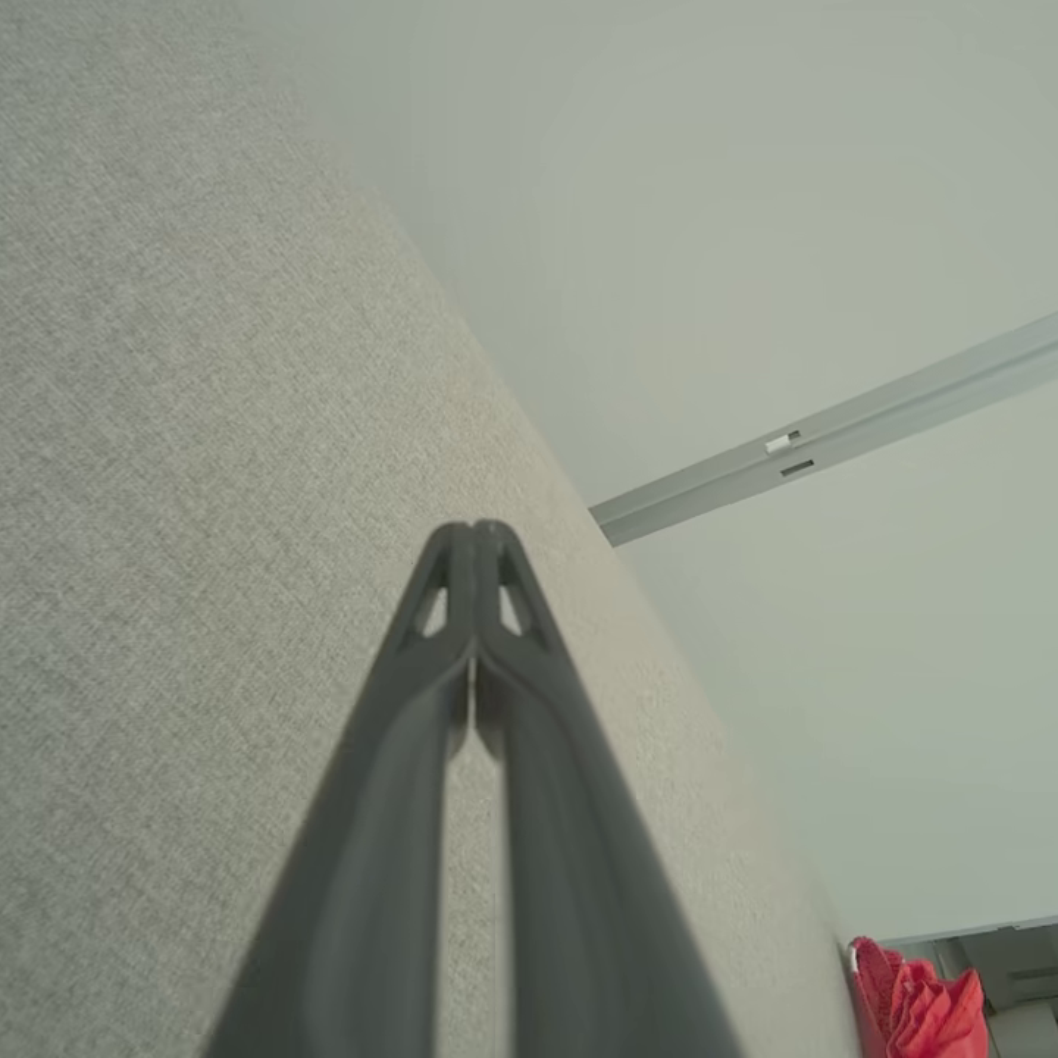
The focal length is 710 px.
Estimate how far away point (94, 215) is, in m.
0.212
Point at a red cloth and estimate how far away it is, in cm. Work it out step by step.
Location: (922, 1008)
Edges: (860, 997), (982, 997)
Apparent size = 982 - 860 = 122 px
Real size ~ 9.9 cm
Depth = focal length * real size / apparent size = 710 * 9.9 / 122 = 57.6 cm
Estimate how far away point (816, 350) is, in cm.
71.0
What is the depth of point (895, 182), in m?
0.612
